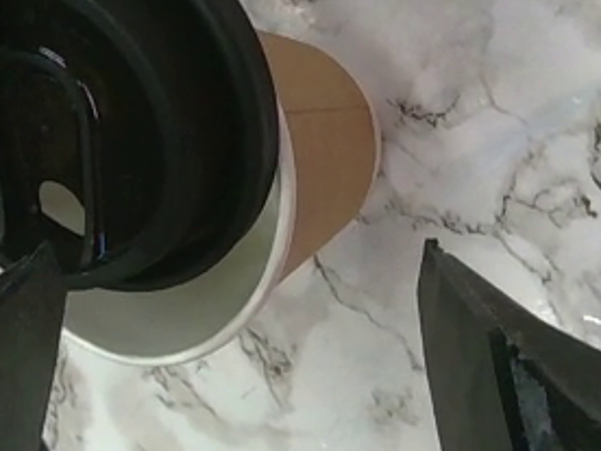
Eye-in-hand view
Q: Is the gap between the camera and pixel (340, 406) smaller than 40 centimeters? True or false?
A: True.
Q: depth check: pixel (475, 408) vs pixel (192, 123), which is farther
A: Pixel (192, 123).
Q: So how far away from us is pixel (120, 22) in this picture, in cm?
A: 14.9 centimeters.
